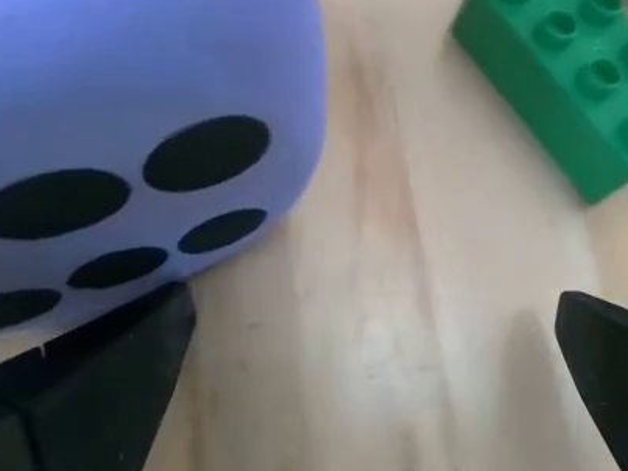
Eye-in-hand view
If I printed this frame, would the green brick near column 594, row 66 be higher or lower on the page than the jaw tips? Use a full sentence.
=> The green brick near column 594, row 66 is higher in the frame.
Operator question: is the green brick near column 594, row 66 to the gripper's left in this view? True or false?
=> false
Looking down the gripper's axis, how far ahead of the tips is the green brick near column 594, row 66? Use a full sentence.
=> Along where the gripper points, the separation between its tips and the green brick near column 594, row 66 is 0.021 meters.
